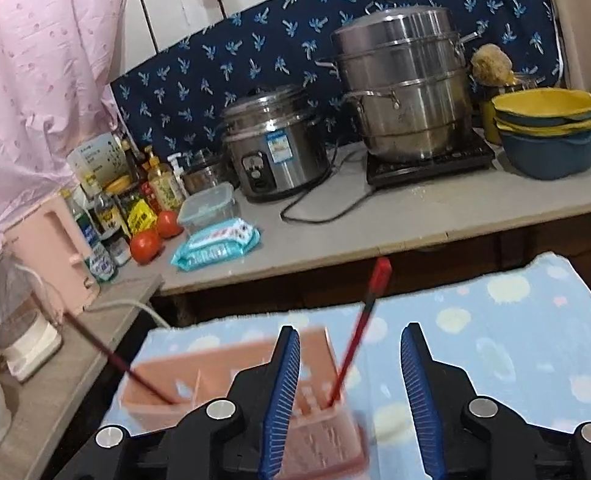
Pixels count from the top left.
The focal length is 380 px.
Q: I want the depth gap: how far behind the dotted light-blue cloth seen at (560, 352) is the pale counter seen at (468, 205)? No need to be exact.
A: Around 0.30 m deeper.
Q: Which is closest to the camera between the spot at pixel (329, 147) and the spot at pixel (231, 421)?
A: The spot at pixel (231, 421) is the nearer one.
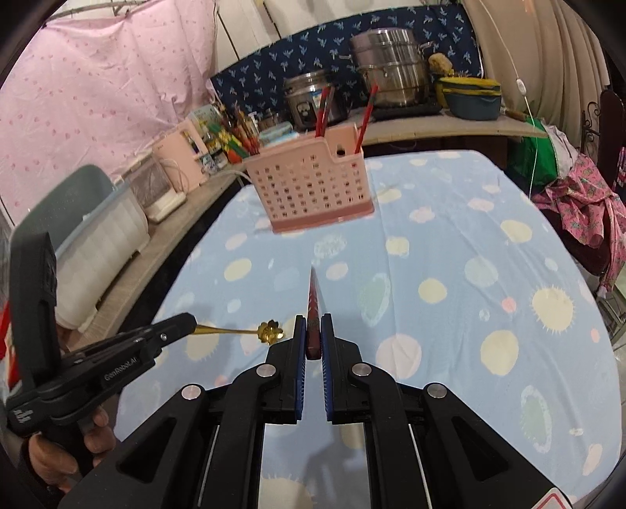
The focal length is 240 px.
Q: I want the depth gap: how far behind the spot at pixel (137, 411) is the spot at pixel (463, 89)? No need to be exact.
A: Around 0.28 m deeper.
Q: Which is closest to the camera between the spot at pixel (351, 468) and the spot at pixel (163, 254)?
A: The spot at pixel (351, 468) is the nearer one.
